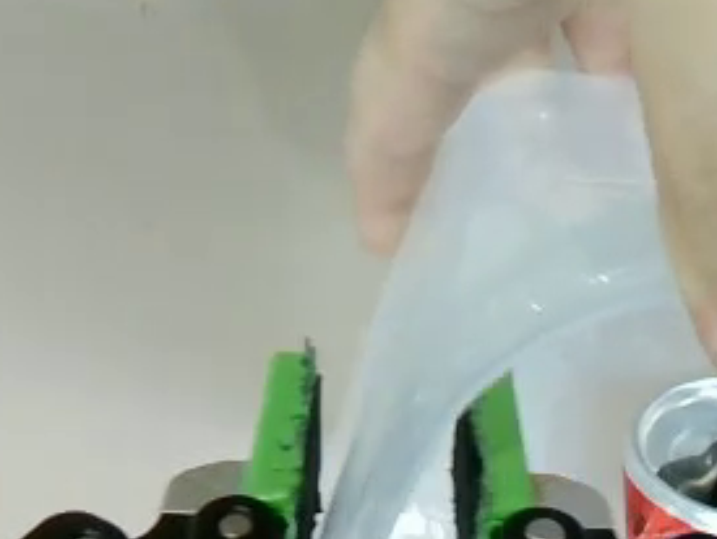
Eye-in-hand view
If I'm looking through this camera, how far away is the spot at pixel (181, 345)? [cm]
36.1 cm.

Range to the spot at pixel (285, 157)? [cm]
32.5 cm.

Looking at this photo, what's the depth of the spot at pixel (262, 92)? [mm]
314 mm.

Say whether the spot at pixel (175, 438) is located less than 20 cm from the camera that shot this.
No.

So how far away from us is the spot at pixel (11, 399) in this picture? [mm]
374 mm.

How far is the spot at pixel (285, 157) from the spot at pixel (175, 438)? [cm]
13.3 cm.

